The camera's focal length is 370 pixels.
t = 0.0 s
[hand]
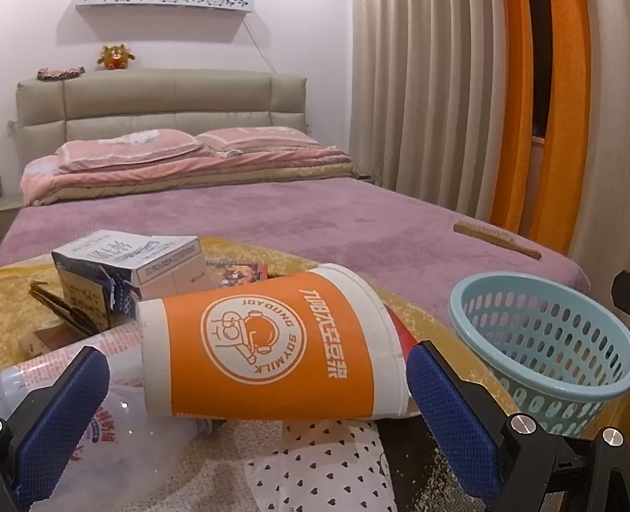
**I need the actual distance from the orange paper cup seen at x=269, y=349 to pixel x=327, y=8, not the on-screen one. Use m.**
2.94 m

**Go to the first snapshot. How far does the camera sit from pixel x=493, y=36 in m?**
1.58 m

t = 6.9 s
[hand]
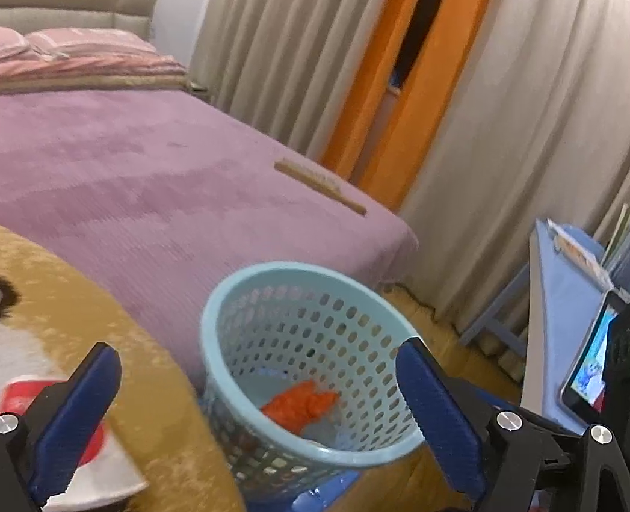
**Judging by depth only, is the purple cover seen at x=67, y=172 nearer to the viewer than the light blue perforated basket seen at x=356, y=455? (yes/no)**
No

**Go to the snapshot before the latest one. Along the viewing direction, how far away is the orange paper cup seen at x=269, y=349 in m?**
0.15 m

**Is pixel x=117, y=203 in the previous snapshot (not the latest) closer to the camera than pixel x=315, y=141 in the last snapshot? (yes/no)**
Yes

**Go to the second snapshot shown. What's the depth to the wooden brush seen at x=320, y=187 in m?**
1.15 m

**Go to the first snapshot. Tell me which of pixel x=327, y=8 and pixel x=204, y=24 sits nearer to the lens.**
Pixel x=204, y=24

